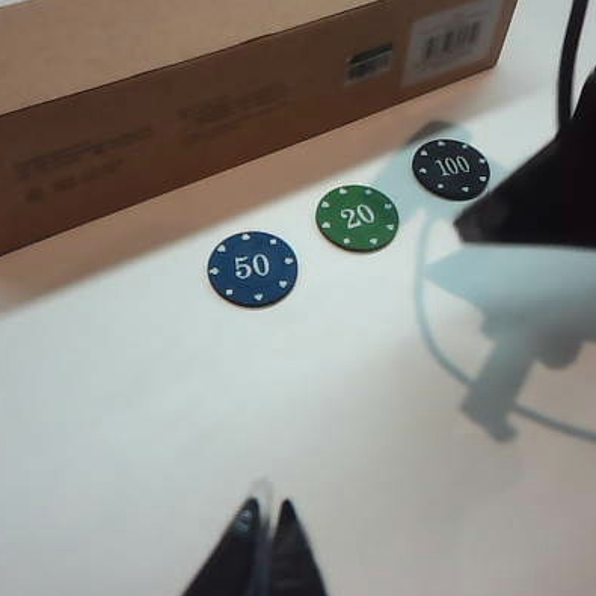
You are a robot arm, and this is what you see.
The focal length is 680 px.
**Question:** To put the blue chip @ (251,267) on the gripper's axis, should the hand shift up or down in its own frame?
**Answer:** Down.

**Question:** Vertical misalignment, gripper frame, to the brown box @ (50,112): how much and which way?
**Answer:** 3 millimeters up.

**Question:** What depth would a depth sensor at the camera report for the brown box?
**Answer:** 251 millimeters.

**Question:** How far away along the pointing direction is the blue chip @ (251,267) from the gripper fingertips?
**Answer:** 188 millimeters.

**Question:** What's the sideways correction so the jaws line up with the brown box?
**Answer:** 95 millimeters left.

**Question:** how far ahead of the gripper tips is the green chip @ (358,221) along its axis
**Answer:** 217 millimeters.

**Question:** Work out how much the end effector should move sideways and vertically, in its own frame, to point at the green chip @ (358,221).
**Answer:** 19 millimeters right, 59 millimeters down.

